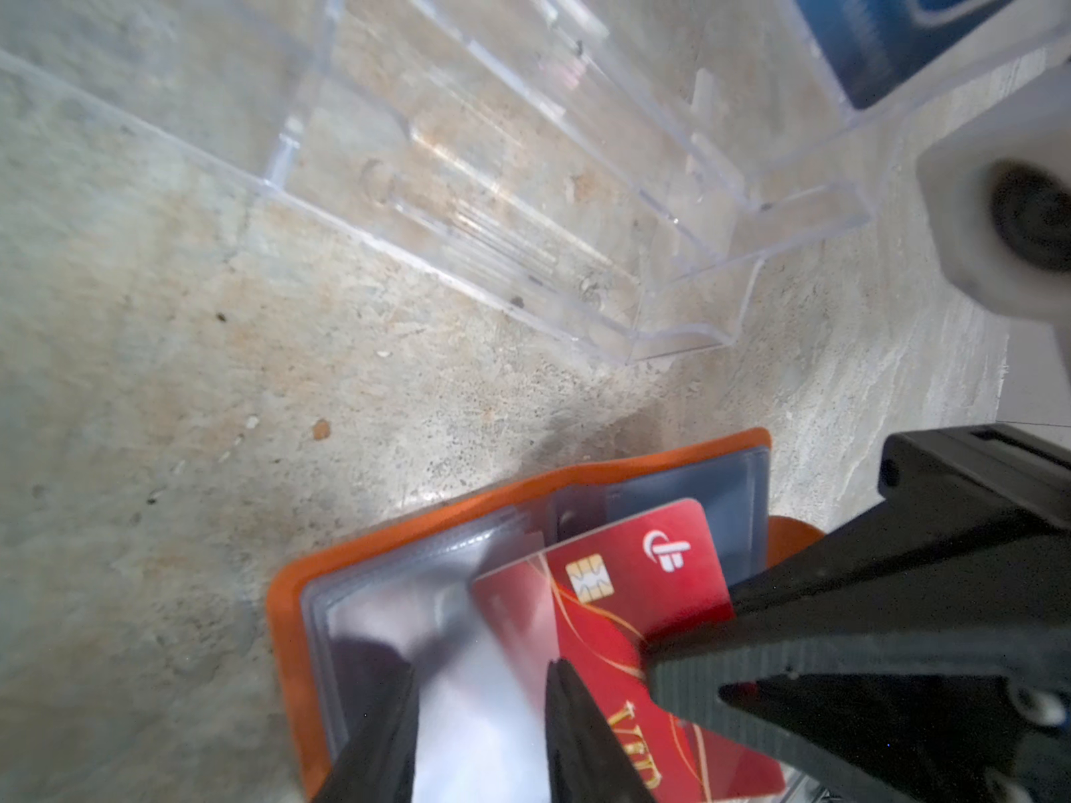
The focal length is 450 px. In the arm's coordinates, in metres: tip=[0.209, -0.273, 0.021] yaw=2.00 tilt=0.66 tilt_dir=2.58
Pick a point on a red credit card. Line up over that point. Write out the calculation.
Red credit card: pixel (625, 583)
Spot straight below the gripper: (438, 647)
Offset right in the picture ≈ 0.042 m
Offset up in the picture ≈ 0.012 m
Picture right, in the arm's axes = (cos(yaw), sin(yaw)) = (cos(2.00), sin(2.00)) = (-0.416, 0.909)
Picture up, in the arm's axes = (-sin(yaw), cos(yaw)) = (-0.909, -0.416)
Move = offset right * picture right + offset up * picture up = 0.042 * (-0.416, 0.909) + 0.012 * (-0.909, -0.416) = (-0.028, 0.033) m
Target = tip + move = (0.209, -0.273) + (-0.028, 0.033) = (0.181, -0.240) m
Distance to move = sqrt((-0.028)^2 + 0.033^2) = 0.043 m
Already lined up (within 0.02 m)? 0.043 >= 0.02, so no
